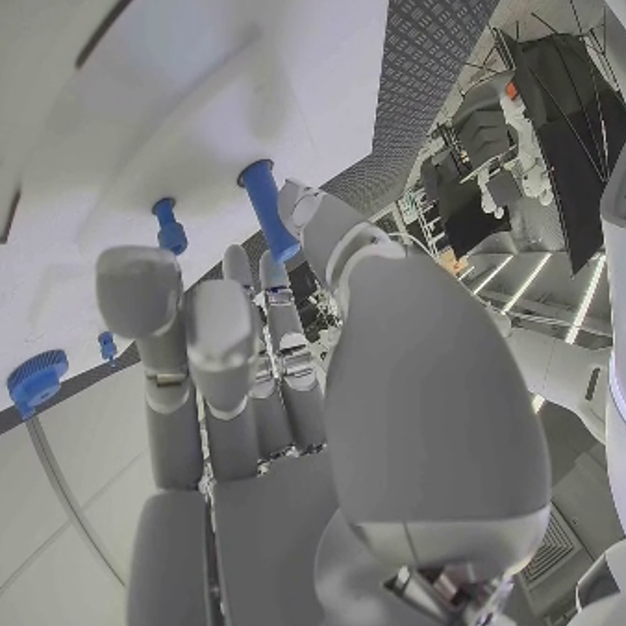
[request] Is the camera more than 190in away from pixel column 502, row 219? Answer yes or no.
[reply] no
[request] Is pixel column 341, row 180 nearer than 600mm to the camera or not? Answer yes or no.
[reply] yes
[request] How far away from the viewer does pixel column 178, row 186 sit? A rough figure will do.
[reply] 10cm
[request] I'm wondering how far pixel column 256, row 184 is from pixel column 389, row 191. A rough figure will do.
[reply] 40cm
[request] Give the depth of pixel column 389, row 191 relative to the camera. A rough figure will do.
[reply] 45cm
